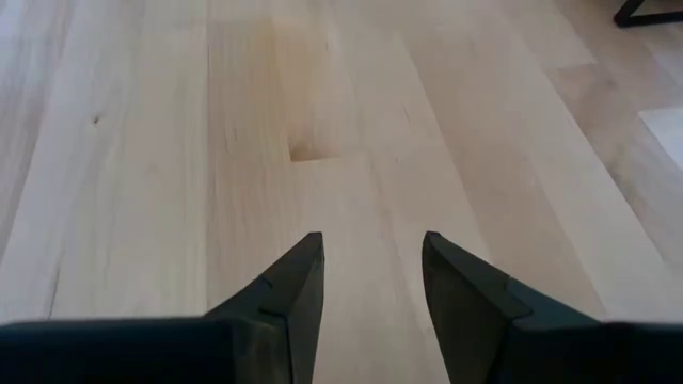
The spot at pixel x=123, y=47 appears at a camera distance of 234 mm.
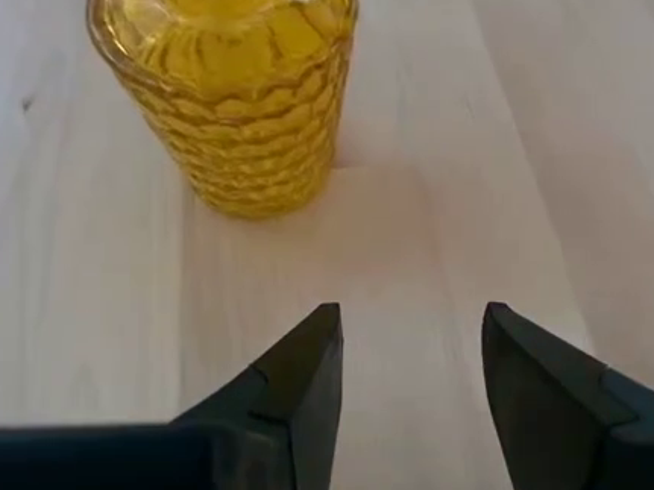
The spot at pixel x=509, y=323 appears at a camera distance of 91 mm.
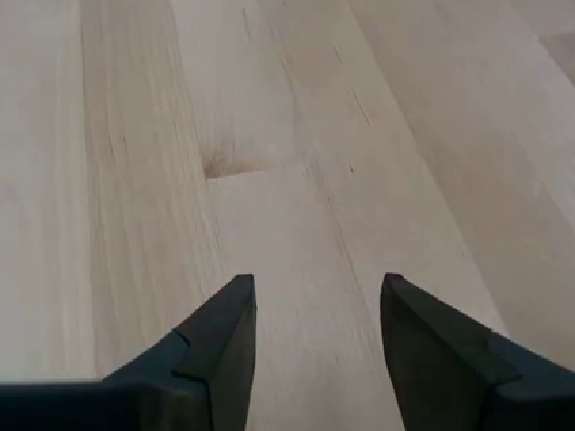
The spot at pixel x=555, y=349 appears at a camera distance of 154 mm.
